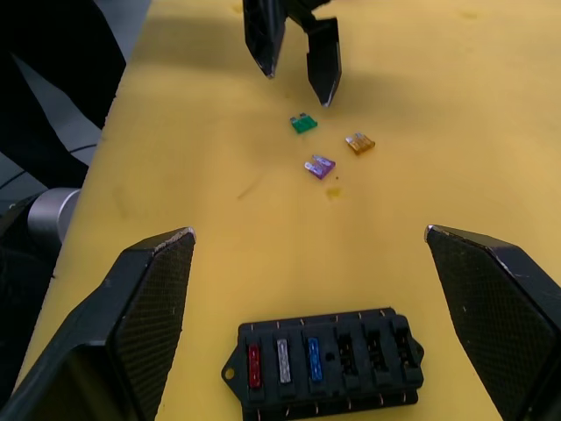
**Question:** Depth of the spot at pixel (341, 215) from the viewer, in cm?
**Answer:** About 24 centimetres

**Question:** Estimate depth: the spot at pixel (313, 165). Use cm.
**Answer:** About 26 centimetres

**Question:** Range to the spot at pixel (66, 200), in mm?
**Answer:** About 388 millimetres

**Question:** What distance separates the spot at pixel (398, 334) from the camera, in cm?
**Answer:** About 18 centimetres

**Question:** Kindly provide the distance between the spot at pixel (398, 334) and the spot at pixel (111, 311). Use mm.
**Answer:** About 155 millimetres

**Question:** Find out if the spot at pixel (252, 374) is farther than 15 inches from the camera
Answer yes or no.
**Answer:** No

